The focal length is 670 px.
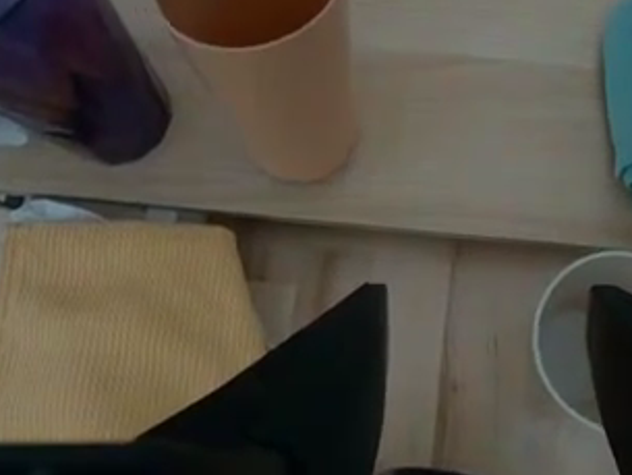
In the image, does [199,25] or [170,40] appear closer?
[199,25]

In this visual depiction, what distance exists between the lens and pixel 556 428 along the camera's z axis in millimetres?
380

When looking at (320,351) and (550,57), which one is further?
(550,57)

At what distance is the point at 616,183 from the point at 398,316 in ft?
0.50

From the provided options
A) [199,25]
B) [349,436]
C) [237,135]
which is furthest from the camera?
[237,135]

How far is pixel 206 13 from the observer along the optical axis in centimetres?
29.0

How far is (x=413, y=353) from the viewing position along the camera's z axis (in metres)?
0.40

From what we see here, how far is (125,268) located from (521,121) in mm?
235

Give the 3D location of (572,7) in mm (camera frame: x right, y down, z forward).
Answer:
(159, -143, 391)

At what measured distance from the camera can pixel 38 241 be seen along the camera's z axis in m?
0.39

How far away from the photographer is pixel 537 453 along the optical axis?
1.242 feet

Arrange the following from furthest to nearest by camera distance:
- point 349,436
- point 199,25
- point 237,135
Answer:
point 237,135
point 199,25
point 349,436

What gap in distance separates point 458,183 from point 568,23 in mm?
125

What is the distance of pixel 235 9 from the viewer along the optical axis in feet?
0.98

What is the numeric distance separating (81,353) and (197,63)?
17.1cm

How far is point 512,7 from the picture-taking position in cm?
39.7

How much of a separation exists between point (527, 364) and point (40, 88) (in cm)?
29.1

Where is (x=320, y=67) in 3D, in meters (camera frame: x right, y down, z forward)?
(0.003, -0.070, 0.279)

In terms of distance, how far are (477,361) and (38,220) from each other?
262 mm

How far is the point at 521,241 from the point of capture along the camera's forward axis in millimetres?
364

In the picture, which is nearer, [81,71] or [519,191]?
[81,71]

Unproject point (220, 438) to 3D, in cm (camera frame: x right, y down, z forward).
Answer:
(-0.8, 1.8, 6.3)

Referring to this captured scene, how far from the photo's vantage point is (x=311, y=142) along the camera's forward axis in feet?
1.10
